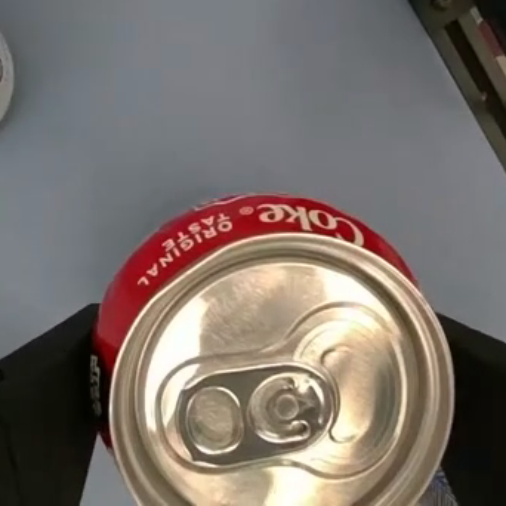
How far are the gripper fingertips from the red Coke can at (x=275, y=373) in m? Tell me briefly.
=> 0.040 meters, roughly.
